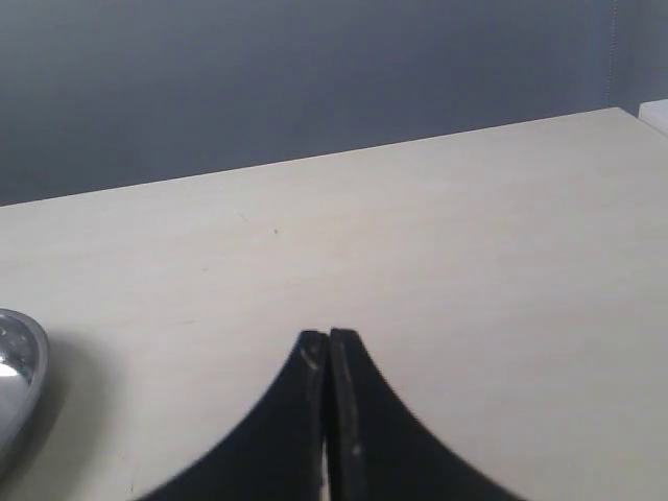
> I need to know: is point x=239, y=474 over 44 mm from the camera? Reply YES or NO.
YES
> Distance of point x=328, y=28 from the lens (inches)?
Close to 31.7 in.
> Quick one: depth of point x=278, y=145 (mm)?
It's roughly 915 mm from the lens.
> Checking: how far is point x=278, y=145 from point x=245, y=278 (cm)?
About 51.4 cm.
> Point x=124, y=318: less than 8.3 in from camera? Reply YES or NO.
NO
